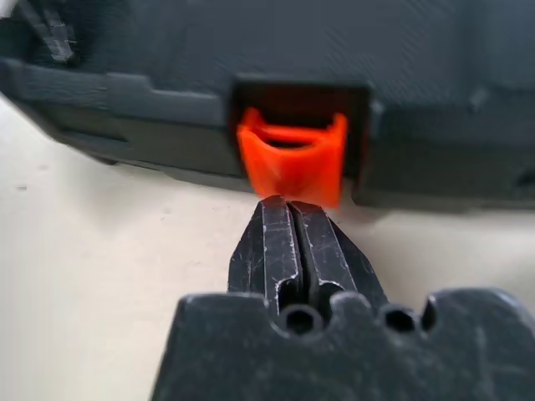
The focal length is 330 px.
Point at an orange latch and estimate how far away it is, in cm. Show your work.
Position in the image: (294, 163)
Opposite edges: (241, 150), (342, 161)
Span in the image = √((342 - 241)² + (161 - 150)²) = 102 px
True span ≈ 2.6 cm
Depth = focal length × true span / span in the image = 330 × 2.6 / 102 = 8.4 cm
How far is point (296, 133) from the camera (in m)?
0.08
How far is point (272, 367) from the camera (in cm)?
4.6
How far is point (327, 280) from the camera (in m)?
0.06
